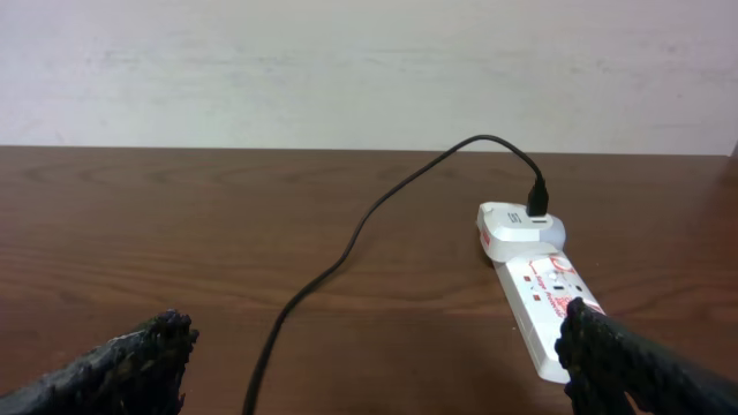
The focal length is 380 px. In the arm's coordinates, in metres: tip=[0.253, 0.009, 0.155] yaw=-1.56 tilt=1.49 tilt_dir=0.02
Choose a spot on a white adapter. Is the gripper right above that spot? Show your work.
White adapter: at (521, 240)
Spot straight below the gripper: below the image
Error right in the image ≈ 0.133 m
Error up in the image ≈ 0.208 m
Image right, in the arm's axes = (cos(yaw), sin(yaw)) = (cos(-1.56), sin(-1.56)) = (0.011, -1.000)
Image up, in the arm's axes = (-sin(yaw), cos(yaw)) = (1.000, 0.011)
Move = error right × image right + error up × image up = 0.133 × (0.011, -1.000) + 0.208 × (1.000, 0.011) = (0.209, -0.131) m
Target = tip + move = (0.253, 0.009) + (0.209, -0.131) = (0.462, -0.122) m
Distance to move = √(0.209² + (-0.131)²) = 0.247 m
Lined up (within 0.02 m)? 0.247 ≥ 0.02, so no
